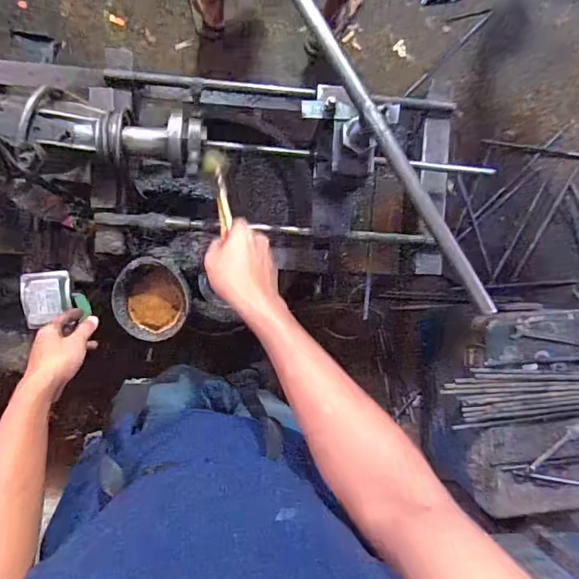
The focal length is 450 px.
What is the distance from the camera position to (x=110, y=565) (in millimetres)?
264

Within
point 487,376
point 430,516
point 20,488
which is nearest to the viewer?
point 430,516

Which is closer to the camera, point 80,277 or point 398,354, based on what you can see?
point 80,277

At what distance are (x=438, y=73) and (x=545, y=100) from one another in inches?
13.66

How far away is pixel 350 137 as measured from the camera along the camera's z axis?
546mm

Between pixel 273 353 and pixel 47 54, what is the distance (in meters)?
1.12

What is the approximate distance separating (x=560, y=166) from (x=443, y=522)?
1.47m

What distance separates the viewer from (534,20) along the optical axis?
5.240 feet

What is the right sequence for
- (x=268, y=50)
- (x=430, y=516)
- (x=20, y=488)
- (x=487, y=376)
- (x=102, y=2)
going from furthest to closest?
(x=268, y=50) → (x=102, y=2) → (x=487, y=376) → (x=20, y=488) → (x=430, y=516)

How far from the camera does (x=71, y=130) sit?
0.57m

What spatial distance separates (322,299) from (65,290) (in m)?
0.78

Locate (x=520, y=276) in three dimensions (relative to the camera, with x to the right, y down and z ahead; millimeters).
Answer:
(722, -39, 1487)

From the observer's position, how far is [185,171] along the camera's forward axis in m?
0.59

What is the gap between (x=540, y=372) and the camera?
3.659 feet

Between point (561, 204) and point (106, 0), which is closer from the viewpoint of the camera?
point (106, 0)

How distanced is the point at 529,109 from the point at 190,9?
1.13 metres

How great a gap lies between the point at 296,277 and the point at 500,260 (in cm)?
67.3

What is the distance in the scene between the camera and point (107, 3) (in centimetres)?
127.8

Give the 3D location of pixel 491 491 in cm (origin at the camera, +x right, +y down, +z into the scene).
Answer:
(48.1, 48.8, 111.3)

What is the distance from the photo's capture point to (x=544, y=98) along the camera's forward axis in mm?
1544

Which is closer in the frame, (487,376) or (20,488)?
(20,488)

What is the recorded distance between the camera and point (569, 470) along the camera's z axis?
1.13 m

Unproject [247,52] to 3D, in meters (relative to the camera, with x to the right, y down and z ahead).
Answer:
(-0.139, -0.754, 1.448)
